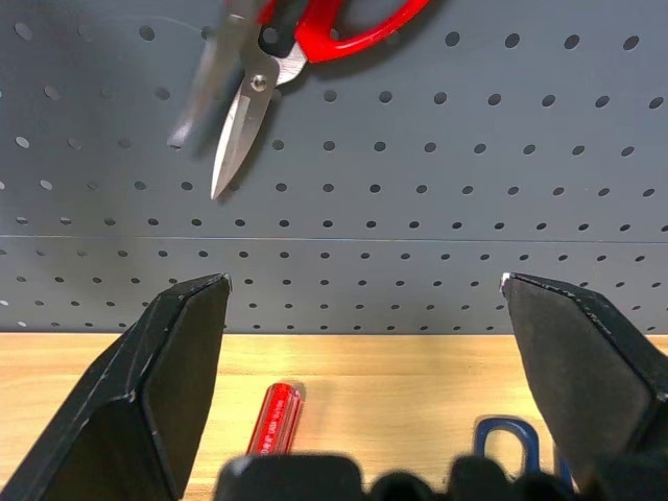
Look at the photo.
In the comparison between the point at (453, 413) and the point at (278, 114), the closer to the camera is the point at (278, 114).
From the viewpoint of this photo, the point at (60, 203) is 232 millimetres away.
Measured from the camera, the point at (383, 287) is 290 millimetres away.
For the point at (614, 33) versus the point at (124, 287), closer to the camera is the point at (614, 33).
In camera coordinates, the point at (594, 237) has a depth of 256 millimetres.
